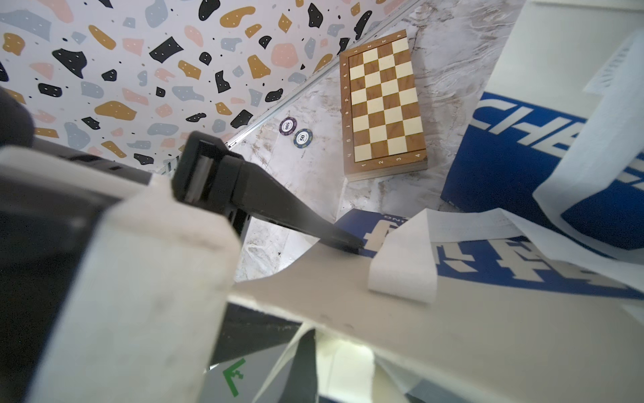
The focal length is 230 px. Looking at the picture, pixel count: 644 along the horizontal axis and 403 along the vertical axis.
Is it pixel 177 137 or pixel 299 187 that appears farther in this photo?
pixel 177 137

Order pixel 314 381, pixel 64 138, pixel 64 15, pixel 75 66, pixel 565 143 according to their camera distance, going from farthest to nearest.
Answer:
1. pixel 64 138
2. pixel 75 66
3. pixel 64 15
4. pixel 565 143
5. pixel 314 381

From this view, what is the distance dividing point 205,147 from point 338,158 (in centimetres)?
30.8

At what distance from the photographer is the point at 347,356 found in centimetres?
6.9

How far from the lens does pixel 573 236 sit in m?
0.168

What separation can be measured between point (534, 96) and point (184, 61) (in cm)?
52.3

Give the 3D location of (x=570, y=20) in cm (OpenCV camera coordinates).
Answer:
(11.9, -7.8, 10.5)

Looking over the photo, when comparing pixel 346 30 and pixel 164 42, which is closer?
pixel 164 42

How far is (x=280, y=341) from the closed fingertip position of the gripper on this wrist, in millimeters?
25

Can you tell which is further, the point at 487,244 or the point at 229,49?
the point at 229,49

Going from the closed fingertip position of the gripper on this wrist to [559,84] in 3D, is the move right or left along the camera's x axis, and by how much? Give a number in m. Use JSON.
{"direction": "right", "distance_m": 0.131}

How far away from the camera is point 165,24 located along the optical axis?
0.381 meters

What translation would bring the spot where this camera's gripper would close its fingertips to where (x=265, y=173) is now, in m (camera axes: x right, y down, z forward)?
(-0.026, -0.063, 0.015)

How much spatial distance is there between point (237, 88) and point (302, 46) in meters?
0.167

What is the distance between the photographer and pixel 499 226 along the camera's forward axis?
18.1 cm

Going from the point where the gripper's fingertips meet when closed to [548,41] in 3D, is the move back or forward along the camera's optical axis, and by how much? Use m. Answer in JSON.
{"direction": "forward", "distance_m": 0.020}

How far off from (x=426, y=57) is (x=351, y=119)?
17.1 centimetres

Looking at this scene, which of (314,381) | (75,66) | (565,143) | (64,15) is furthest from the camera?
(75,66)

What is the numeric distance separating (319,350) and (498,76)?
0.177m

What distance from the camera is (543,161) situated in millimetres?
152

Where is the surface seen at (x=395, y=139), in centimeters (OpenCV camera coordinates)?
(11.6, -8.4, 33.5)

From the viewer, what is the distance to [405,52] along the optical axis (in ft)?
1.232

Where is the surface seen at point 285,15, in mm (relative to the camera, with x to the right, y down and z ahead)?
(-61, -334, 438)

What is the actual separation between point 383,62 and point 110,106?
52.3cm

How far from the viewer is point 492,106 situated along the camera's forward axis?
0.509ft

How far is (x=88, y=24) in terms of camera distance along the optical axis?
346 mm

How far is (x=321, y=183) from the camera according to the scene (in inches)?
15.64
